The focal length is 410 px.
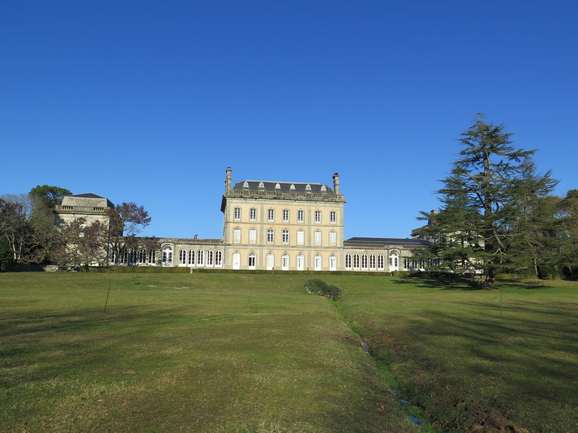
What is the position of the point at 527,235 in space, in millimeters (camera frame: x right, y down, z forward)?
(22278, 1819, 38188)

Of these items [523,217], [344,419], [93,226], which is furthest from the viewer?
[93,226]

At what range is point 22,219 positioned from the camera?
5041 centimetres

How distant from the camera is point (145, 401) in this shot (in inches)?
297

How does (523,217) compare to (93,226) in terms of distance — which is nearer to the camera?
(523,217)

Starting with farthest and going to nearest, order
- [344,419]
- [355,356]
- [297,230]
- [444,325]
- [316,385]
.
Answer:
[297,230], [444,325], [355,356], [316,385], [344,419]

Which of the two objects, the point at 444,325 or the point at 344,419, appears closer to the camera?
the point at 344,419

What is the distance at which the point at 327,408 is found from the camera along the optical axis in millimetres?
7645

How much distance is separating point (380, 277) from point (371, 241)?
19.4 meters

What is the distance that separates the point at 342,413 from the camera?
7.52m

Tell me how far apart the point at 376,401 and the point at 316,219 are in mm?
55266

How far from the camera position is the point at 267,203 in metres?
63.1

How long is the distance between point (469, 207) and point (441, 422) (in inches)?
1492

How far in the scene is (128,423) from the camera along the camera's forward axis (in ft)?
21.5

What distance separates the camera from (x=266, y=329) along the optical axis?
15312mm

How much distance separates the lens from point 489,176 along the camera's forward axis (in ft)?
142

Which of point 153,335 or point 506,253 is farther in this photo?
point 506,253

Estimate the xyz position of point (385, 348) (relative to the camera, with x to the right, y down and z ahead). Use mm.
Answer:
(3306, 4520, 13961)

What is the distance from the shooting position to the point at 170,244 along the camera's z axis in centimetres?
5997

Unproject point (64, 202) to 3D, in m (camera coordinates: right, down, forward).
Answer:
(-33.67, -2.07, 61.19)

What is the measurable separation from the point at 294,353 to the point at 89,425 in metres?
6.22

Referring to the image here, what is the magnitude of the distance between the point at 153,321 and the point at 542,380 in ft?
44.3

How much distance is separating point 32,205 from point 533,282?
69627 mm
